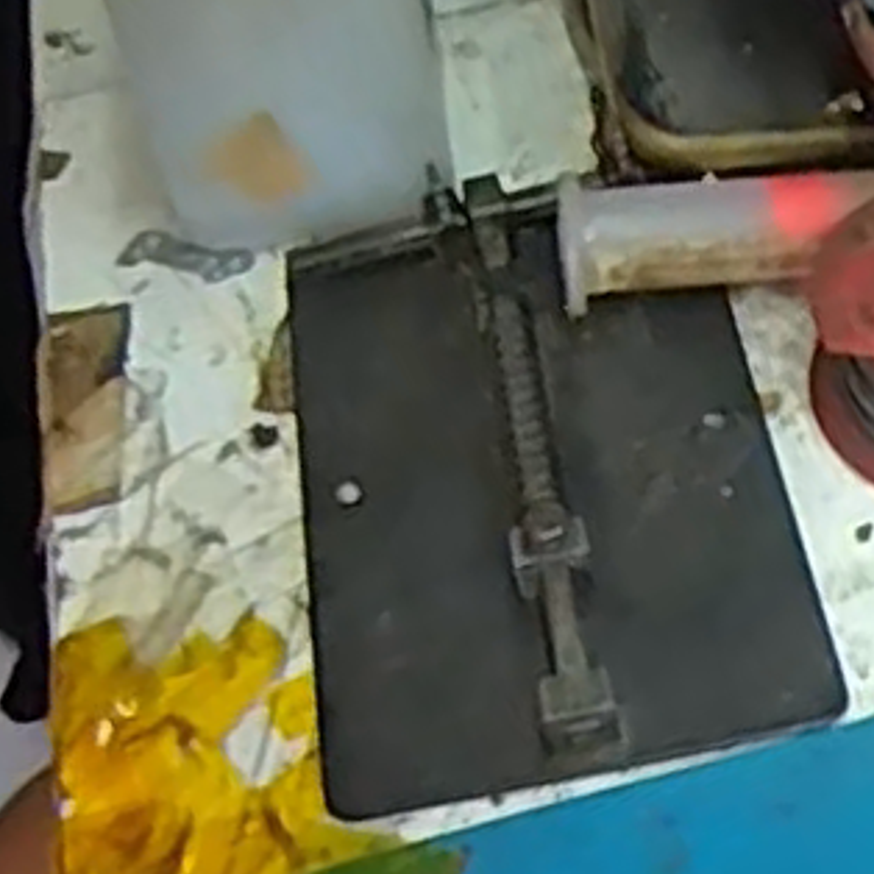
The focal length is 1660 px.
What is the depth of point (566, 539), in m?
0.271
